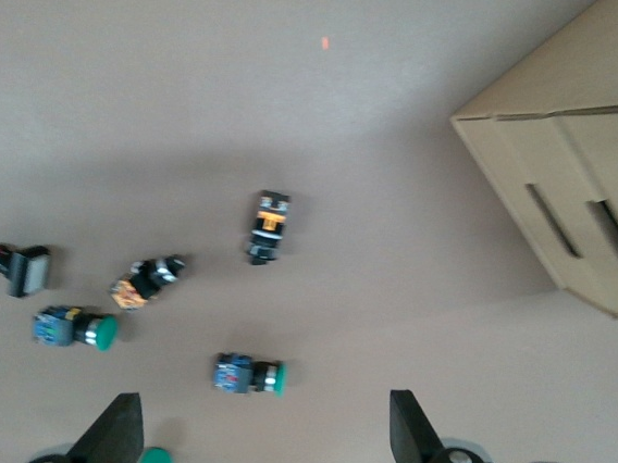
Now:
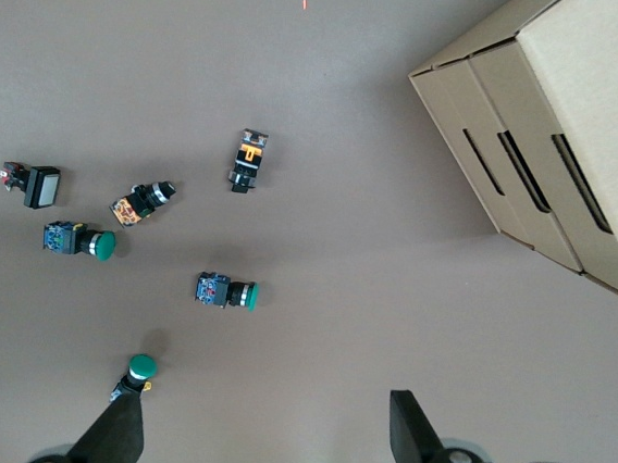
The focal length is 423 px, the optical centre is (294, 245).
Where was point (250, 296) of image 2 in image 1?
[277, 379]
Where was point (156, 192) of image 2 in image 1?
[161, 271]
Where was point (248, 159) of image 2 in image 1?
[268, 228]
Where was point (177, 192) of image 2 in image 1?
[186, 267]
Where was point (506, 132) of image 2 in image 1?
[604, 201]
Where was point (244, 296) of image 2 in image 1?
[270, 380]
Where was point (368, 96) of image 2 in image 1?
[404, 144]
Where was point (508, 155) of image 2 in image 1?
[599, 225]
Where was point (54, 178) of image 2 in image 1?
[42, 261]
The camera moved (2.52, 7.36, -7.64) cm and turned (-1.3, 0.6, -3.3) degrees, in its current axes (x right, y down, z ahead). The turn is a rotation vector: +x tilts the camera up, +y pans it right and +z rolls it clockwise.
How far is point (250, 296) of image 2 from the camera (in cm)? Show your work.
Match in image 1: (277, 379)
Lens distortion: small
With the camera's turn undone = (277, 379) rotated by (1.3, -0.6, 3.3) degrees = (265, 367)
Shift in y = 367 - 296 = 71 px
Pixels from centre = 367 - 245 = 122 px
Depth = (focal length * move down - pixels from centre * move ahead) / shift = (423 * 7.36 - 122 * (-7.64)) / 71 = (3113.28 - (-932.08)) / 71 = 4045.36 / 71 = 57.0 cm
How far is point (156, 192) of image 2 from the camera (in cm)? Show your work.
Match in image 1: (161, 271)
Lens distortion: small
With the camera's turn undone = (161, 271) rotated by (1.3, -0.6, 3.3) degrees = (155, 254)
Shift in y = 254 - 192 = 62 px
Pixels from centre = 254 - 245 = 9 px
Depth = (focal length * move down - pixels from centre * move ahead) / shift = (423 * 7.36 - 9 * (-7.64)) / 62 = (3113.28 - (-68.76)) / 62 = 3182.04 / 62 = 51.3 cm
